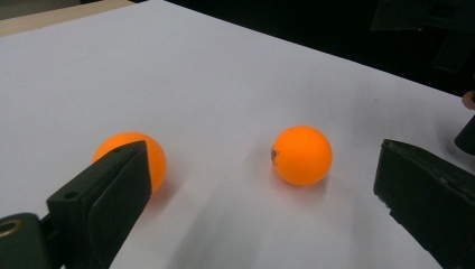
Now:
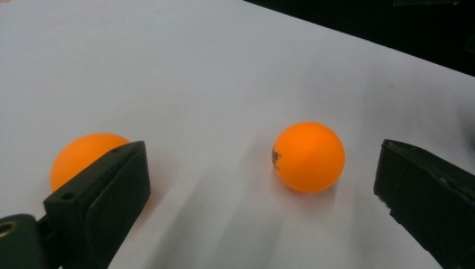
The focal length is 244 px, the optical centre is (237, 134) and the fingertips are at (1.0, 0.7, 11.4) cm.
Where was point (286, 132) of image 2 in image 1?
[283, 134]
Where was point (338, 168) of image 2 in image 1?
[327, 165]
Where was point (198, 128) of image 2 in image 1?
[208, 132]
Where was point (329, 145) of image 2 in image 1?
[320, 145]
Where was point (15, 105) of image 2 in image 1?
[50, 112]
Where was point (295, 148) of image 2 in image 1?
[290, 147]
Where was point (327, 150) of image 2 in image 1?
[318, 149]
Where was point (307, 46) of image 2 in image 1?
[301, 66]
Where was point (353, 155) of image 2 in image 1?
[341, 156]
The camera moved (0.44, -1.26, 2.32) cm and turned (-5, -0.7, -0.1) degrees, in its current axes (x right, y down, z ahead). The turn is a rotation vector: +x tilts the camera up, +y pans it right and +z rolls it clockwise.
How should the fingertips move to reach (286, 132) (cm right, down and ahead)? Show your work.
Same point in image 1: (283, 134)
Lens distortion: small
Without the rotation = (283, 134) rotated by (5, 0.7, 0.1) degrees = (286, 113)
Disparity in y = 113 - 132 = -19 px
Pixels from centre = 113 - 134 = -21 px
Depth = (focal length * move down - pixels from centre * move ahead) / disparity = (244 * (-1.26) - (-21) * 2.32) / (-19) = (-307.44 - (-48.72)) / (-19) = -258.72 / (-19) = 13.6 cm
Right of the camera = (x - centre x) * depth / focal length = (286 - 237) * 13.6 / 244 = 2.7 cm
Down from the camera = (y - centre y) * depth / focal length = (132 - 134) * 13.6 / 244 = -0.1 cm
Offset = (right, down, depth) - fingertips = (2.7, -0.1, 13.6) - (1.0, 0.7, 11.4) = (1.7, -0.8, 2.2) cm
Would closing now pinch that exact spot? no
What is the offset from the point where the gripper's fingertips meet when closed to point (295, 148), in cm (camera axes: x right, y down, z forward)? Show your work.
Same point in image 1: (290, 147)
Lens distortion: small
Without the rotation = (290, 147) rotated by (5, 0.7, 0.1) degrees = (293, 126)
Disparity in y = 126 - 148 = -22 px
Pixels from centre = 126 - 134 = -8 px
Depth = (focal length * move down - pixels from centre * move ahead) / disparity = (244 * (-1.26) - (-8) * 2.32) / (-22) = (-307.44 - (-18.56)) / (-22) = -288.88 / (-22) = 13.1 cm
Right of the camera = (x - centre x) * depth / focal length = (295 - 237) * 13.1 / 244 = 3.1 cm
Down from the camera = (y - centre y) * depth / focal length = (148 - 134) * 13.1 / 244 = 0.8 cm
Offset = (right, down, depth) - fingertips = (3.1, 0.8, 13.1) - (1.0, 0.7, 11.4) = (2.1, 0.1, 1.7) cm
Would closing now pinch that exact spot? no
